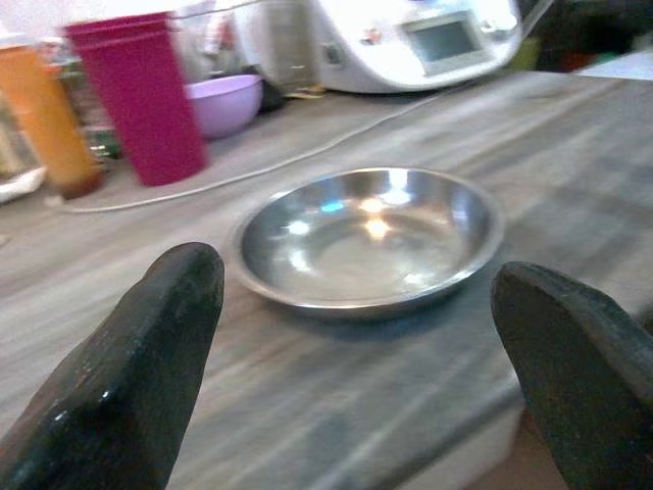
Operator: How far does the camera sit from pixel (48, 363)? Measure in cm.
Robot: about 22.9 cm
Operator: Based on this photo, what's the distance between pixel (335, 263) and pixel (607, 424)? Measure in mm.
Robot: about 199 mm
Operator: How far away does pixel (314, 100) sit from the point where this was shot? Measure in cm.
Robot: about 66.1 cm
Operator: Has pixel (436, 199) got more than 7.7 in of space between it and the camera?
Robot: yes
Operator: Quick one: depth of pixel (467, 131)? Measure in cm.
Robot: about 43.1 cm
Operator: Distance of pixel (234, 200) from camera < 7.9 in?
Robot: no
